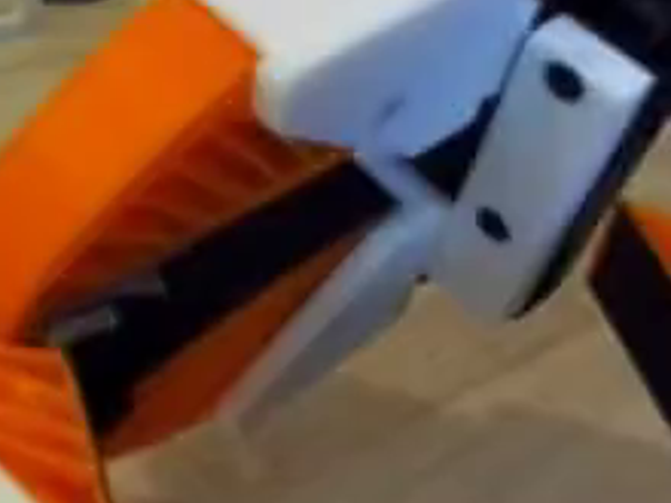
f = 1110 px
The estimated depth of the spot at (346, 449) from the camera is 41.0 centimeters.
The estimated depth of the spot at (89, 214) from the camera is 14.5 centimeters.
The estimated depth of the spot at (242, 458) from the camera is 39.0 centimeters.
The estimated depth of the spot at (391, 138) from the camera is 18.3 centimeters.
The estimated depth of the spot at (367, 422) from the camera is 42.5 centimeters.
